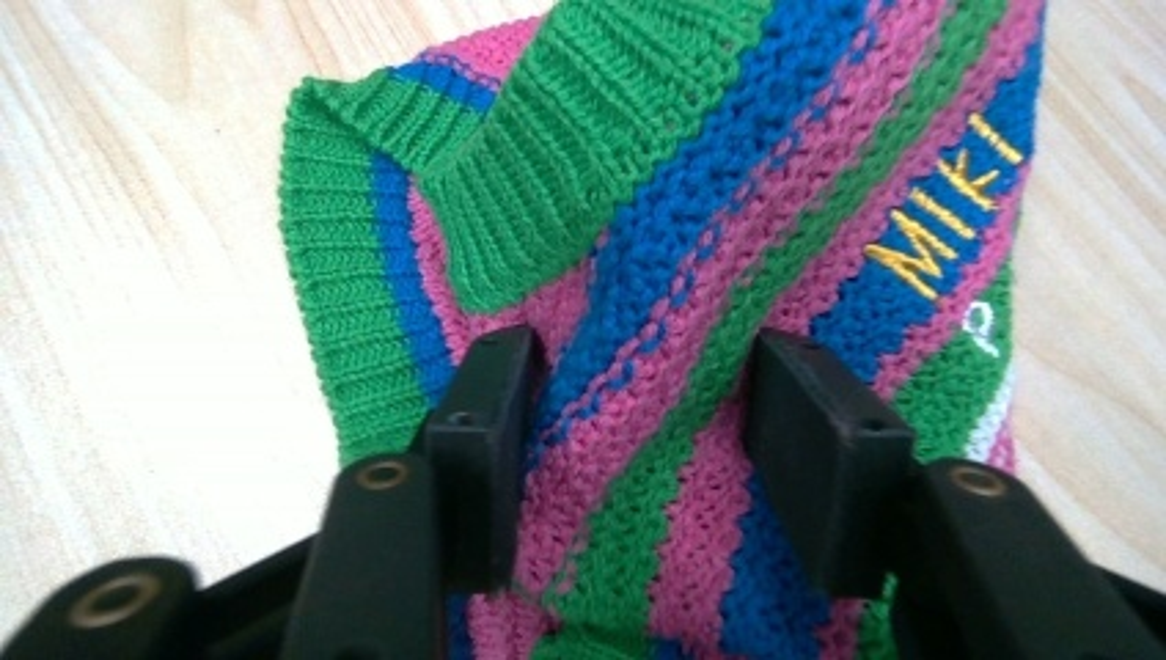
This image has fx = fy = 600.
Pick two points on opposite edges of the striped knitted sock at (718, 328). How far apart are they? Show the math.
Actual size ≈ 12.3 cm
Opposite edges: (309, 328), (1007, 328)
Apparent size = 1007 - 309 = 698 px
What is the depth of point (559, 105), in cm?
8.1
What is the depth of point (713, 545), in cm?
8.7
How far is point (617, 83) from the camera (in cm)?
7.6
